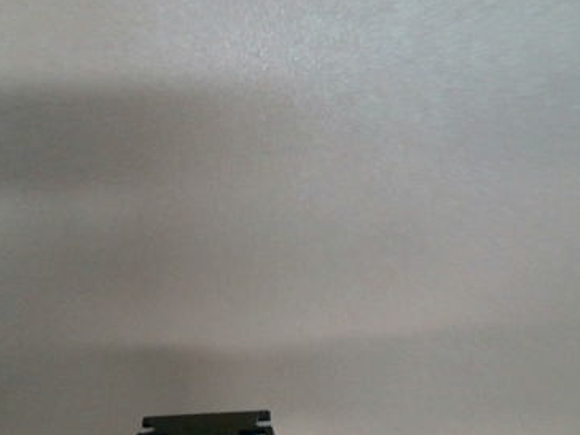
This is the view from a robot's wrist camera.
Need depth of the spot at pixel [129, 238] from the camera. Around 0.198 m.
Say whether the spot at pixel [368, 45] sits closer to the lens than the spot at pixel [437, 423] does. Yes.
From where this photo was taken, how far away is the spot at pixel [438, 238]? Around 0.209 m.
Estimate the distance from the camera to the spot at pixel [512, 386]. Around 0.225 m.
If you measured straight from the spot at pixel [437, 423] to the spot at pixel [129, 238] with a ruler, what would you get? Around 0.130 m.
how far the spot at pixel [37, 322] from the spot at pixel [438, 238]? Around 0.138 m.
